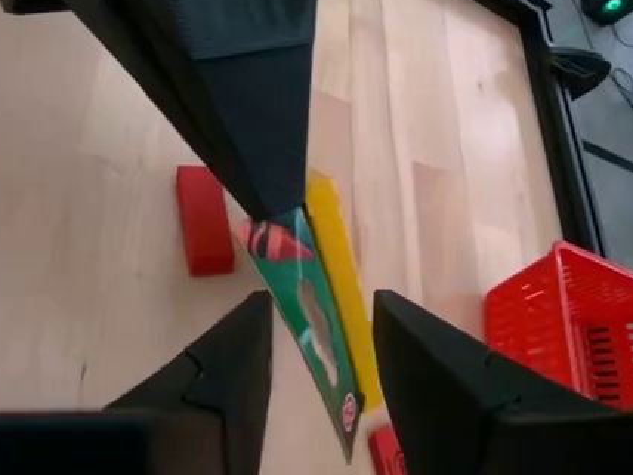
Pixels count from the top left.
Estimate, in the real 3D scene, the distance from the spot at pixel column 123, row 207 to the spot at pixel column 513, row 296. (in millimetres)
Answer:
Going straight from the spot at pixel column 123, row 207 to the spot at pixel column 513, row 296 covers 213 millimetres.
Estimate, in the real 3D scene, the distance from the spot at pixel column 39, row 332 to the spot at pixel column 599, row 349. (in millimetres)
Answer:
Going straight from the spot at pixel column 39, row 332 to the spot at pixel column 599, row 349 covers 328 millimetres.
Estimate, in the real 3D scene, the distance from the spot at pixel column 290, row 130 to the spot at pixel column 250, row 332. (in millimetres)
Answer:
Going straight from the spot at pixel column 290, row 130 to the spot at pixel column 250, row 332 covers 43 millimetres.
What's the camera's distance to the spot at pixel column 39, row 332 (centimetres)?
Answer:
The camera sees the spot at pixel column 39, row 332 at a depth of 16.5 centimetres.
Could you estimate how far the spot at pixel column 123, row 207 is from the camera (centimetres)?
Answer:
The distance from the camera to the spot at pixel column 123, row 207 is 19.7 centimetres.
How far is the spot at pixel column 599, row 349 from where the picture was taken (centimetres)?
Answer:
The z-distance from the camera to the spot at pixel column 599, row 349 is 32.6 centimetres.
